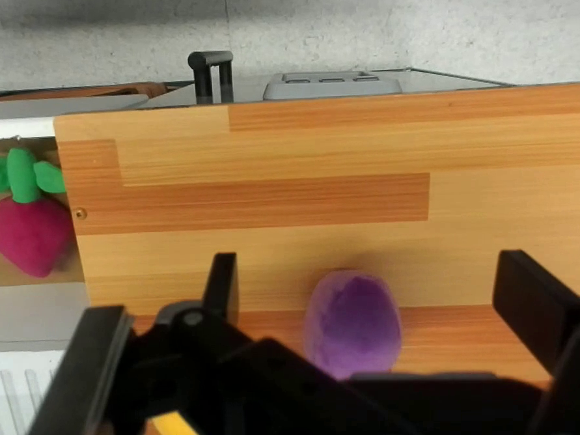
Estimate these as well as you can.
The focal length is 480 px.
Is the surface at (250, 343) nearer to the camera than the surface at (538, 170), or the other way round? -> The surface at (250, 343), by the look of it.
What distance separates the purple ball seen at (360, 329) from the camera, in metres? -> That's 0.271 meters.
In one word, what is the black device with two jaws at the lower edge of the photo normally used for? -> Gripping
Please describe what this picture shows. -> The picture shows a wooden surface seen from above between dark gripper fingers, with a rounded purple object resting on it and a pink and green plush item to the left.
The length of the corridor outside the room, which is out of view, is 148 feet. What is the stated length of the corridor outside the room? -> The corridor is stated to be 148 feet long.
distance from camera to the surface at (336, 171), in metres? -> Around 0.293 meters.
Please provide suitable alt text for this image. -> A robotic gripper is positioned above a wooden surface and several colourful objects.
